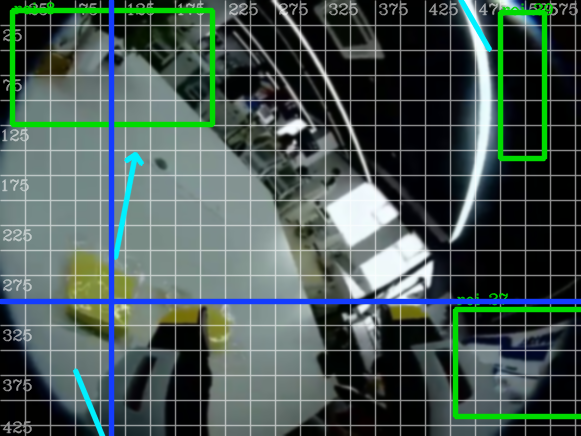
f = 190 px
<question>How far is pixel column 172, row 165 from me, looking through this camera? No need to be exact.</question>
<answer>~43 centimeters</answer>
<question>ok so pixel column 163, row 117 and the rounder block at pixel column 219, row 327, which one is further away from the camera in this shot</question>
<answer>pixel column 163, row 117</answer>
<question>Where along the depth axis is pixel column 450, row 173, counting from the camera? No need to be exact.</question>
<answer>~225 centimeters</answer>
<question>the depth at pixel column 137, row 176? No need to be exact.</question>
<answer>~29 centimeters</answer>
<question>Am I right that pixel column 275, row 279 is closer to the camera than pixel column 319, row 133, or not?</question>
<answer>yep</answer>
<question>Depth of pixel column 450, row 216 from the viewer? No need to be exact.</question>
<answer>~279 centimeters</answer>
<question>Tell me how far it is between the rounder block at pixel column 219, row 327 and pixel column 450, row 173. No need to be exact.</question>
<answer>~341 centimeters</answer>
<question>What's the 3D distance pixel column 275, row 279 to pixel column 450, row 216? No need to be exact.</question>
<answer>~376 centimeters</answer>
